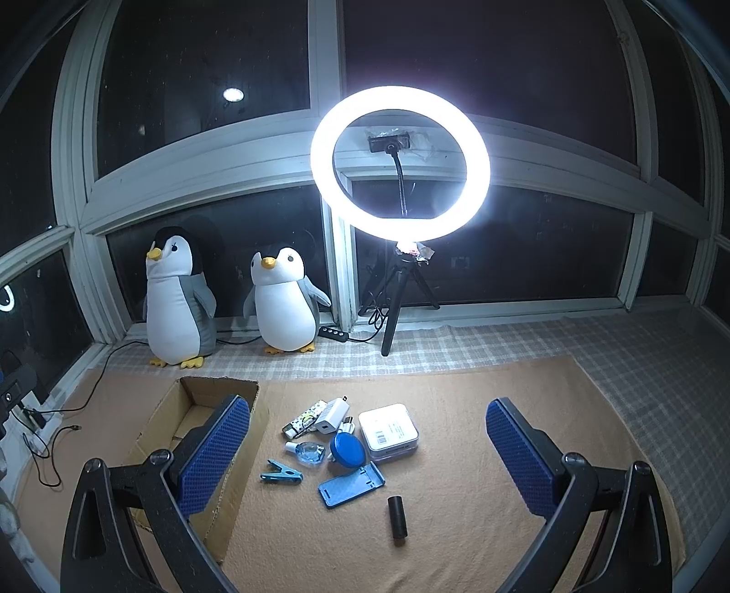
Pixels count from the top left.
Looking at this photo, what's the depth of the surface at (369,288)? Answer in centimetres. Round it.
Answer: Roughly 61 centimetres
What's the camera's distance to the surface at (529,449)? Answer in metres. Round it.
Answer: Roughly 0.07 metres
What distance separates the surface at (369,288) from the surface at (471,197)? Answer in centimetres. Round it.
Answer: Roughly 31 centimetres
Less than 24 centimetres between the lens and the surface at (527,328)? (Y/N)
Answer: N
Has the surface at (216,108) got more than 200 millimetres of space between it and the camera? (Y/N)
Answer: Y
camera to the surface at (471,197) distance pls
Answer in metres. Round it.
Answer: Roughly 0.36 metres
